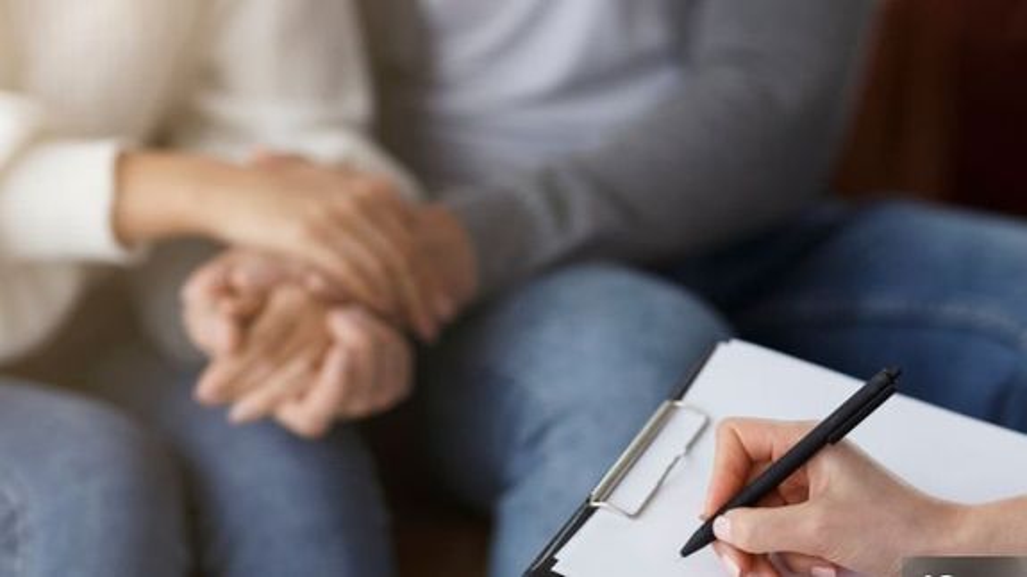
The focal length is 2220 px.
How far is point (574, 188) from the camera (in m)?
1.714
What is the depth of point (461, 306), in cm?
168.8
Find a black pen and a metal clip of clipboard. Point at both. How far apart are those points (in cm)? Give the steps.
Black pen: pixel (804, 451), depth ≈ 119.1 cm
Metal clip of clipboard: pixel (640, 452), depth ≈ 126.6 cm
Offset in the image plane ≈ 8.4 cm
Depth offset = 126.6 - 119.1 = 7.5 cm
Total distance = √(offset in the image plane² + depth offset²) = √(8.4² + 7.5²) = 11.3 cm
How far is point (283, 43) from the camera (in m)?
1.703
